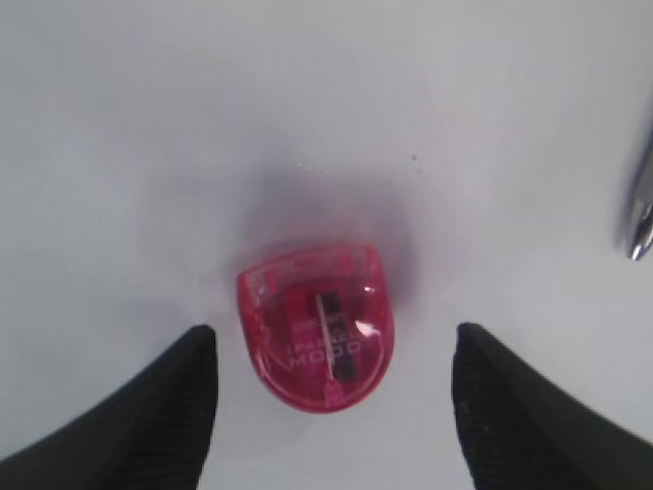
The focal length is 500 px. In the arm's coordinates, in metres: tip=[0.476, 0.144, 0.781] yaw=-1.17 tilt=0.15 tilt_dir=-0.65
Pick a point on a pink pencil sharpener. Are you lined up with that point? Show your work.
Pink pencil sharpener: at (313, 337)
Where the gripper would land: (336, 359)
Gap right in the image ~ -0.006 m
Gap up in the image ~ 0.006 m
Image right, in the arm's axes = (cos(yaw), sin(yaw)) = (cos(-1.17), sin(-1.17)) = (0.390, -0.921)
Image up, in the arm's axes = (-sin(yaw), cos(yaw)) = (0.921, 0.390)
Move = gap right * image right + gap up * image up = -0.006 * (0.390, -0.921) + 0.006 * (0.921, 0.390) = (0.003, 0.008) m
Goal = tip + move = (0.476, 0.144) + (0.003, 0.008) = (0.479, 0.152) m
Distance to move = sqrt(0.003**2 + 0.008**2) = 0.009 m
Lined up (within 0.02 m)? 0.009 < 0.02, so yes
